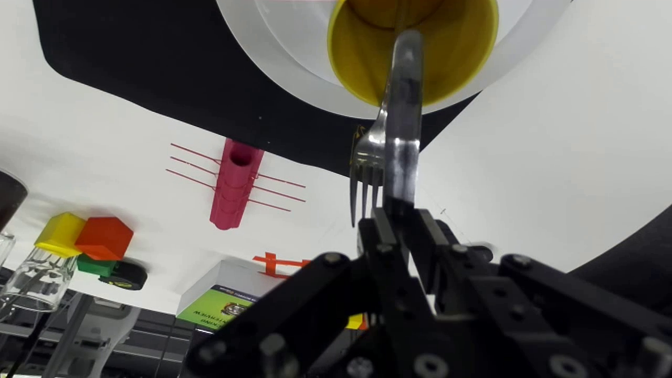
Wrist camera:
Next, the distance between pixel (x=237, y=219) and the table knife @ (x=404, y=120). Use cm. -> ~41.2 cm
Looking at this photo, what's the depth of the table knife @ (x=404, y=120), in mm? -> ~158 mm
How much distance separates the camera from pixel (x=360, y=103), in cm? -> ~31.6 cm
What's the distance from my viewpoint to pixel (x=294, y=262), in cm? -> ~64.8 cm
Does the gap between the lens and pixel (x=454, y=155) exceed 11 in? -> Yes
